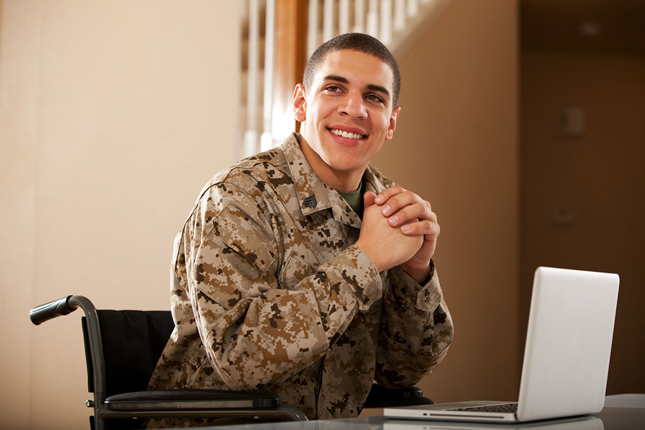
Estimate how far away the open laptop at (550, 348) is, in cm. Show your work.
Endpoints: (384, 410), (602, 409)
Actual size ~ 36.7 cm
Size in the image = sqrt((602 - 384)**2 + (410 - 409)**2) = 218 px
Focal length ~ 1400 px
Distance = focal length * actual size / size in the image = 1400 * 36.7 / 218 = 235.7 cm
